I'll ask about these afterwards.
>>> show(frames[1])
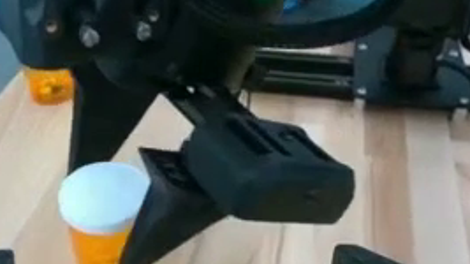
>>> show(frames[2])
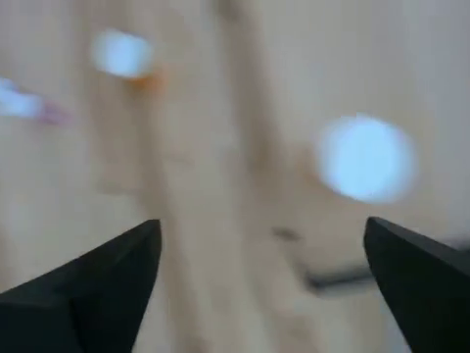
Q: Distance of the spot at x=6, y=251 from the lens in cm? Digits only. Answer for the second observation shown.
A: 39.5
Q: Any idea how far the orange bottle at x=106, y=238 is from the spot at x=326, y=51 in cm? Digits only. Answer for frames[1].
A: 60.6
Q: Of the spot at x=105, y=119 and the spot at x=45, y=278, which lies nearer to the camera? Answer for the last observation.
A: spot at x=45, y=278
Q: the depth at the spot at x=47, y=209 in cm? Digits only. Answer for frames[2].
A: 39.4
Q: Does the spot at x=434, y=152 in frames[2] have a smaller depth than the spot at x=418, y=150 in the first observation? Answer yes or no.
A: yes
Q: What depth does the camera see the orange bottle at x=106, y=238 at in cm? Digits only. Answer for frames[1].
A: 25.7
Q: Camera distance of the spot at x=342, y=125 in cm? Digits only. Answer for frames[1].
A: 68.5
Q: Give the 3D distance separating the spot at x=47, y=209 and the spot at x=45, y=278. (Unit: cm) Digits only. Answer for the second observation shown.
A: 38.4
